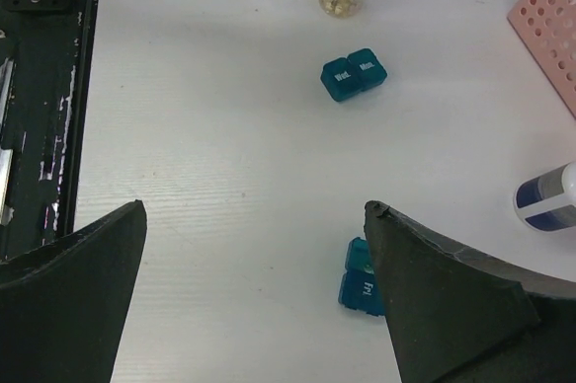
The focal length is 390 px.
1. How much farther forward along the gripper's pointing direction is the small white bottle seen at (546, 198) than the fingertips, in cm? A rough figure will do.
10 cm more.
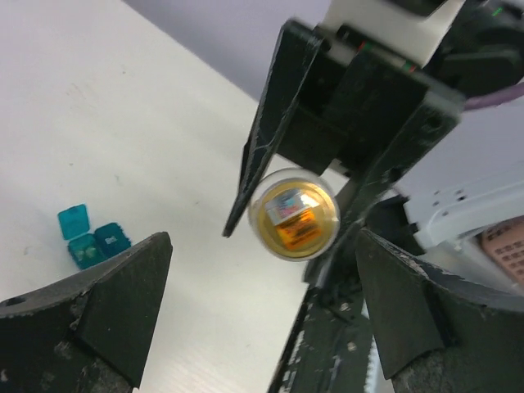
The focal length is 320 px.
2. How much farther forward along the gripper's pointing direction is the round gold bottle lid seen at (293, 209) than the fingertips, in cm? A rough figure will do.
1 cm more.
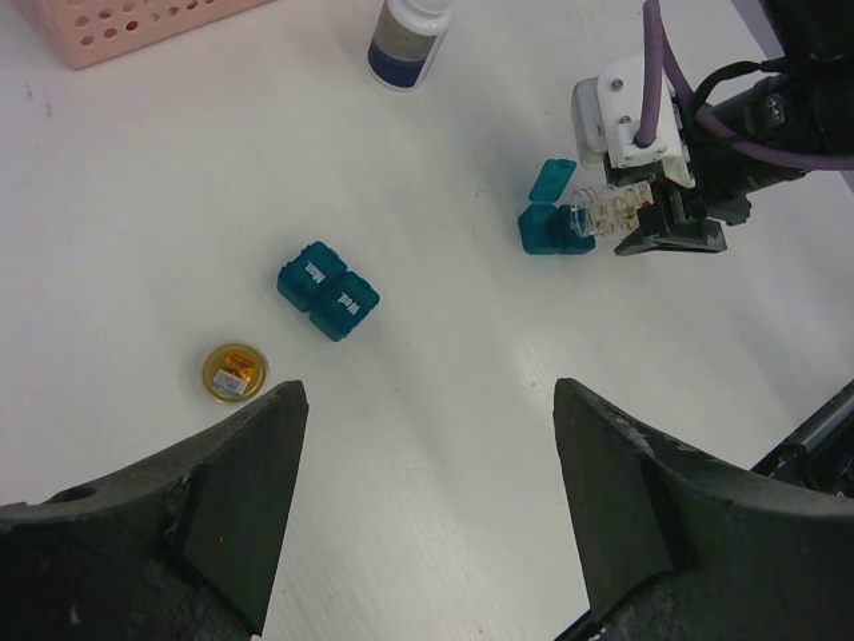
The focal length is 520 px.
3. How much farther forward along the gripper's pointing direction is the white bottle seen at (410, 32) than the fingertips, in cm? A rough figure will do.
32 cm more.
